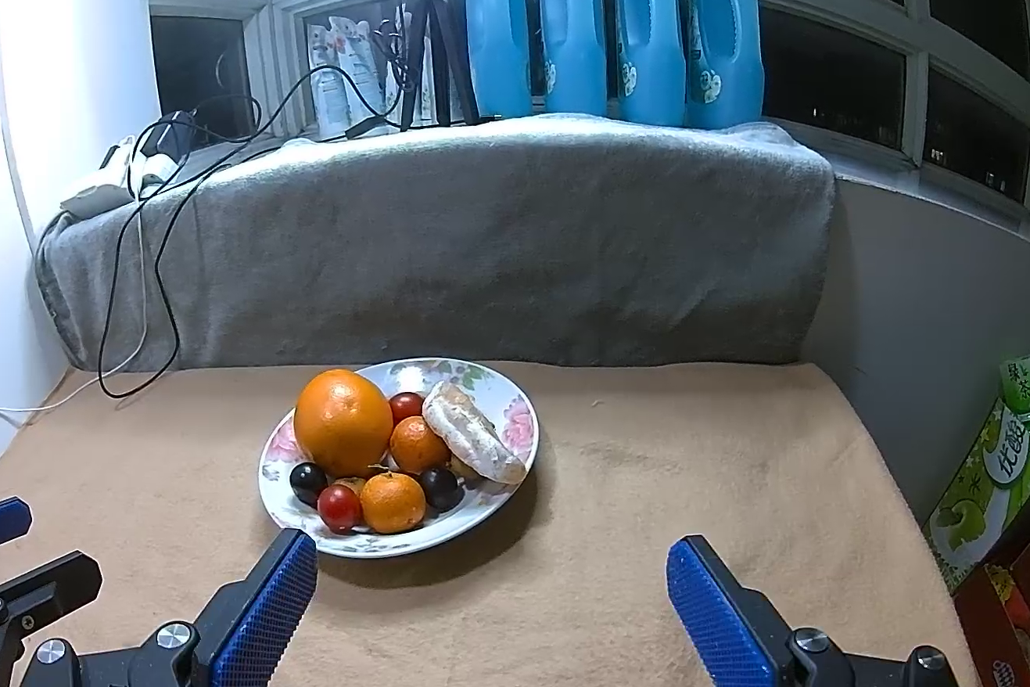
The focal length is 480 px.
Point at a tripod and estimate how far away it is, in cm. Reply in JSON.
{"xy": [438, 36], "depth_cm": 36.0}
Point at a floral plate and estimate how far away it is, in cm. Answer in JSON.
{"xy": [514, 414], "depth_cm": 30.5}
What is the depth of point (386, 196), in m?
0.325
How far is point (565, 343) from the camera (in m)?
0.385
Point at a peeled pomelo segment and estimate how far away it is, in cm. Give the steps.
Pixel: (475, 431)
Endpoints: (452, 454), (490, 423)
Size in the image = sqrt((490 - 452)^2 + (454 - 423)^2) = 49 px
True size ≈ 2.6 cm
Distance from the camera = focal length * true size / size in the image = 480 * 2.6 / 49 = 25.5 cm
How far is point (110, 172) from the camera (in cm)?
34.1
